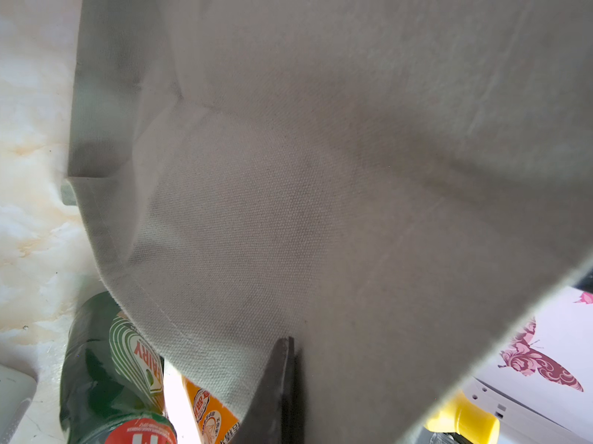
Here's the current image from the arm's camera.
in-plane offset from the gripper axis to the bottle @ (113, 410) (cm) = left 9.8, down 5.7
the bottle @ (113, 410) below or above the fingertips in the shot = below
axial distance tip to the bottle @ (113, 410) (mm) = 10
